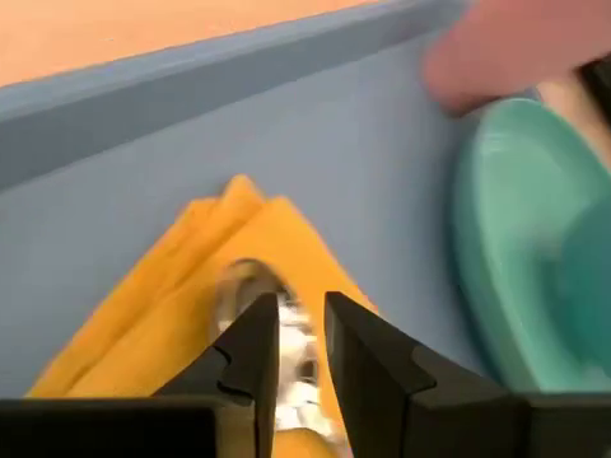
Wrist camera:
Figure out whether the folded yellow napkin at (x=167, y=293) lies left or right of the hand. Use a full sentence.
For alignment with the folded yellow napkin at (x=167, y=293), the direction of travel is left.
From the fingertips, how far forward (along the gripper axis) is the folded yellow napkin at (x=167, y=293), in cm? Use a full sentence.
The forward offset of the folded yellow napkin at (x=167, y=293) from the gripper's fingertips along the gripper's axis is 2.2 cm.
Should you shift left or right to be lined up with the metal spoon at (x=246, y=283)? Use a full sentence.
From the hand's current position, the metal spoon at (x=246, y=283) is to the left.
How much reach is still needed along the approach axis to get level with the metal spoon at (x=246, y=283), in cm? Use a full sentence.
Along the tool axis, the metal spoon at (x=246, y=283) sits beyond the tool tip by 2.9 cm.
